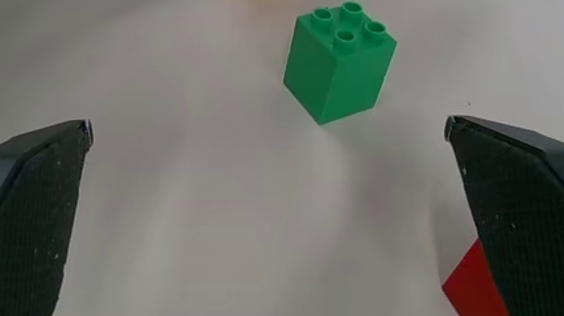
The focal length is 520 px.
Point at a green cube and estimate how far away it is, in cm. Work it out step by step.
Position in the image: (341, 49)
Endpoints: (290, 52), (385, 74)
Size in the image = √((385 − 290)² + (74 − 52)²) = 98 px
Actual size ≈ 4.2 cm
Depth = focal length × actual size / size in the image = 520 × 4.2 / 98 = 22.3 cm
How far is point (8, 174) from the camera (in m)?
0.071
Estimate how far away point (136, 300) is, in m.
0.165
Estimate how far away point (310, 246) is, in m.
0.186
